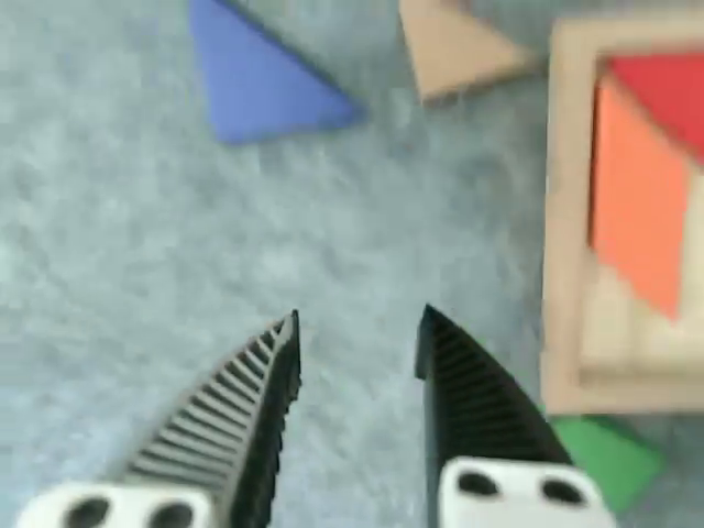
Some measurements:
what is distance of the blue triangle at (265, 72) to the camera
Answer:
0.152 m
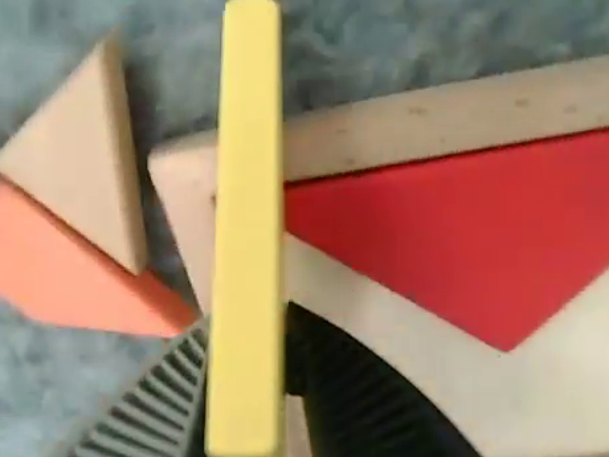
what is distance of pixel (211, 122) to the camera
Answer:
0.116 m
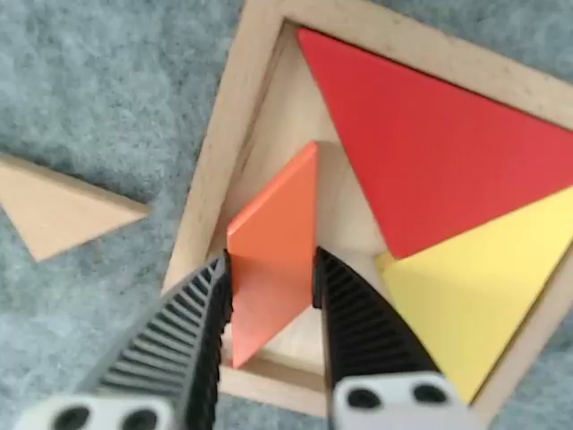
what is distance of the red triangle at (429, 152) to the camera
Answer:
0.112 m
